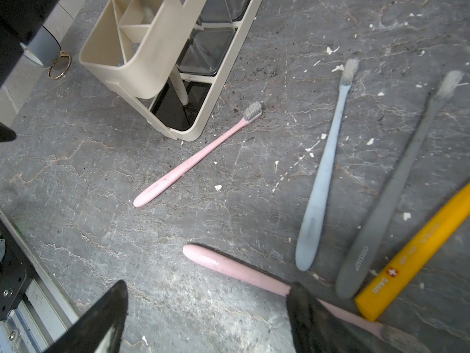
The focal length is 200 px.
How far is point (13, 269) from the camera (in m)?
0.289
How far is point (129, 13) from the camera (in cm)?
16.7
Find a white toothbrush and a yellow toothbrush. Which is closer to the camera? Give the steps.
White toothbrush: pixel (312, 224), depth ≈ 16.6 cm
Yellow toothbrush: pixel (378, 294), depth ≈ 13.8 cm
Compare the depths: 13.8 < 16.6
Answer: yellow toothbrush
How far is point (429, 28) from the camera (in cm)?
18.2
